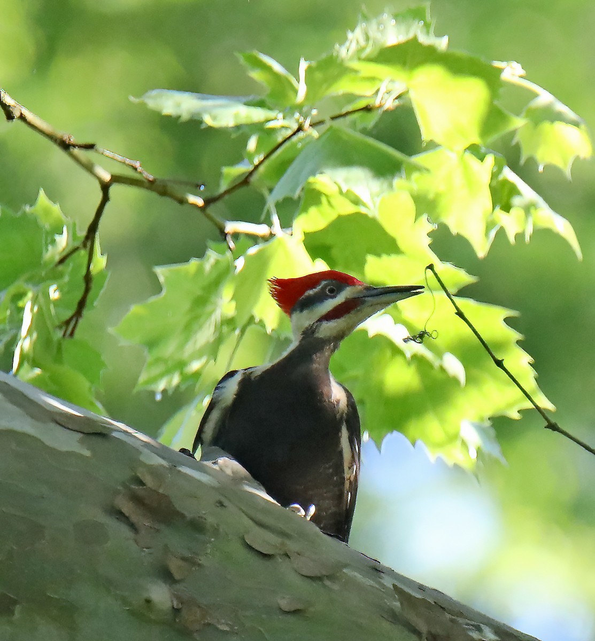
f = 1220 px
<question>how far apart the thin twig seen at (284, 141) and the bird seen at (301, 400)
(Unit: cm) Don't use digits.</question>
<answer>Twenty-four centimetres.</answer>
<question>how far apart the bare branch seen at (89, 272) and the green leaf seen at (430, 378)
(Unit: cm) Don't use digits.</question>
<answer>Twenty-eight centimetres.</answer>
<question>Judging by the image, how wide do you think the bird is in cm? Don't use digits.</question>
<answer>Twelve centimetres.</answer>
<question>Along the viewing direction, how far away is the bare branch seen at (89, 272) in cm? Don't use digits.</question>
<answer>Ninety-six centimetres.</answer>
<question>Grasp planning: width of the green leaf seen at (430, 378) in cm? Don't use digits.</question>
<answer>Sixteen centimetres.</answer>
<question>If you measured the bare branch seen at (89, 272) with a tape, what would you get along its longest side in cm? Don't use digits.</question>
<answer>Twelve centimetres.</answer>
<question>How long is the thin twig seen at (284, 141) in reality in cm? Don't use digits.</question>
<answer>Fifteen centimetres.</answer>
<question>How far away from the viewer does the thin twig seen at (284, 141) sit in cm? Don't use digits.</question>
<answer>Eighty-nine centimetres.</answer>
